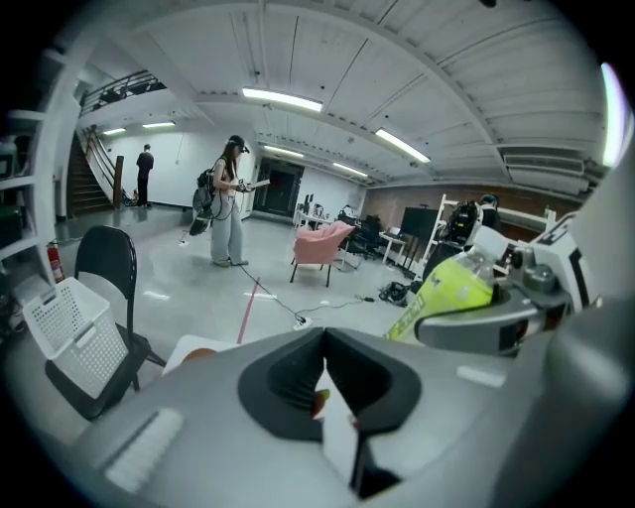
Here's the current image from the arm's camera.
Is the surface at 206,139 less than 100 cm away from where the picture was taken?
No

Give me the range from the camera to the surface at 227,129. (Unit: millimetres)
2820 mm or so.

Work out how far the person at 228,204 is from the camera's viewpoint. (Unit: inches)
That's 59.2 in.

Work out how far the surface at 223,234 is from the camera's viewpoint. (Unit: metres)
Maybe 1.584 m.

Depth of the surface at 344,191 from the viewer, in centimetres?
That's 543.7 cm.

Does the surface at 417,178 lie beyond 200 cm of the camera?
Yes

